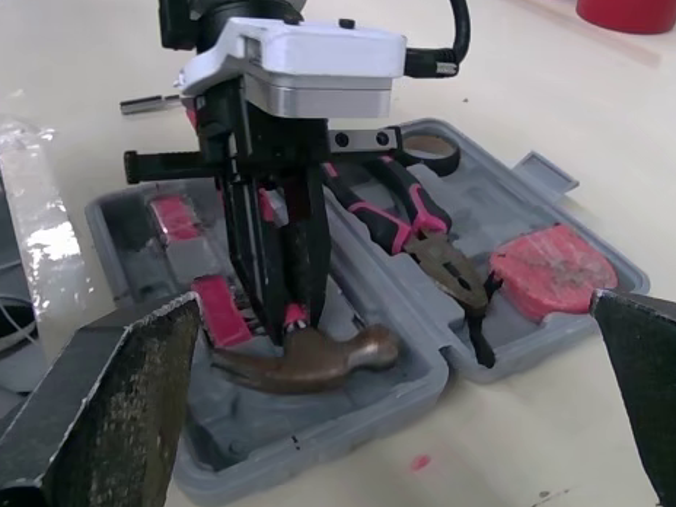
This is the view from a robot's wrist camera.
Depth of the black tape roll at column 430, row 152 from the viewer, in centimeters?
38.1 centimetres

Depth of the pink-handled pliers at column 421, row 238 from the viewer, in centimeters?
31.6 centimetres

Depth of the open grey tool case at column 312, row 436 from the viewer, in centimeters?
21.2 centimetres

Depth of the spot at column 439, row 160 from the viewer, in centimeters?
36.9 centimetres

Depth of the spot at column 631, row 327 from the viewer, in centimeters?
9.0 centimetres

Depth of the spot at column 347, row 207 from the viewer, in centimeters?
33.2 centimetres

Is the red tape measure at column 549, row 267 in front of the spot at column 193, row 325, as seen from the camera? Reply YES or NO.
NO

